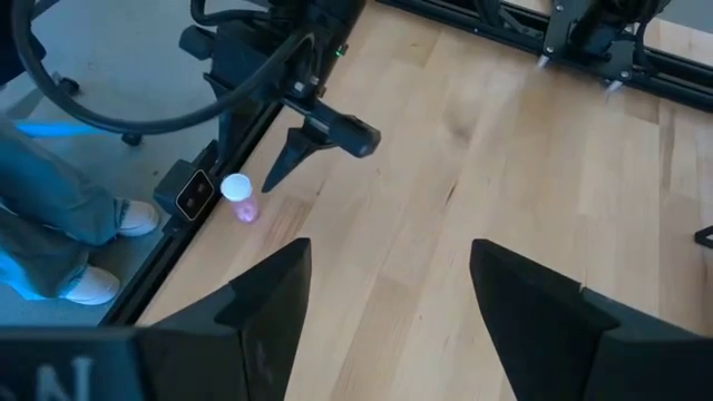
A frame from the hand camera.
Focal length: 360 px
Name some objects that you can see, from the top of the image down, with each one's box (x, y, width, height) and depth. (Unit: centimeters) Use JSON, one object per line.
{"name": "black plastic part", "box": [179, 26, 36, 34], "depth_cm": 28.8}
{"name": "black plastic part", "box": [58, 77, 22, 20], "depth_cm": 141.4}
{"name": "black plastic part", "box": [329, 116, 52, 42], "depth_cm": 27.7}
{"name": "black plastic part", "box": [262, 125, 73, 68], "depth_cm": 29.8}
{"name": "black plastic part", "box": [154, 159, 63, 63], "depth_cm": 34.7}
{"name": "pink bottle with white cap", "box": [221, 174, 39, 50], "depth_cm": 34.0}
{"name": "black plastic part", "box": [694, 226, 19, 22], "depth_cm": 41.0}

